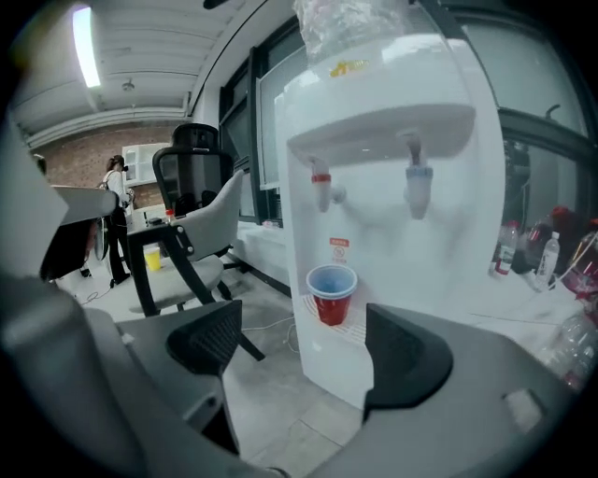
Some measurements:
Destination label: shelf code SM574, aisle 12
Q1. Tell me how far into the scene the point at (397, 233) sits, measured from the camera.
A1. 0.165 m

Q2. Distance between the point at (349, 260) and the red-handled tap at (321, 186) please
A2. 0.128 m

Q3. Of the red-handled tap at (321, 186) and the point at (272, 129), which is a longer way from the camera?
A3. the point at (272, 129)

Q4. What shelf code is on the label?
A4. The shelf code is SM574.

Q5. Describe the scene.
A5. A gripper with dark-tipped jaws faces a white water dispenser, with a red cup standing on its drip tray. To the left are an office chair and a table, with a person standing farther back near a brick wall. Plastic bottles sit on the right by the windows.

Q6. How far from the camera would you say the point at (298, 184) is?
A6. 0.230 m

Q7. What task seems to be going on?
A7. The gripper seems to be handling a cup at the water dispenser.

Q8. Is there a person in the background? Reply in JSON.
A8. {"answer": "yes"}

